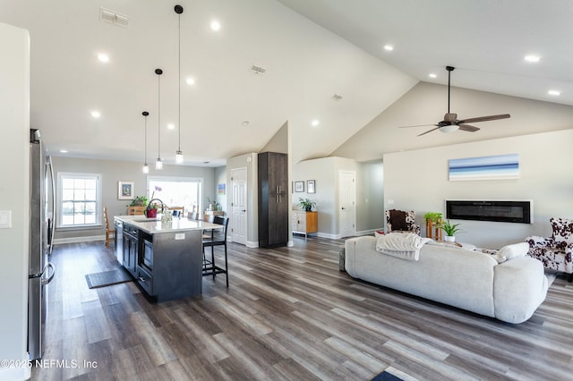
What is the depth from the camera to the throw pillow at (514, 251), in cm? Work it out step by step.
Edge pixels: (495, 256), (529, 246)
Actual span parallel to the image plane ≈ 37.6 cm
Span in the image = sqrt((529 - 495)^2 + (256 - 246)^2) = 35 px
Focal length ≈ 290 px
Depth = focal length * actual span / span in the image = 290 * 37.6 / 35 = 311.5 cm
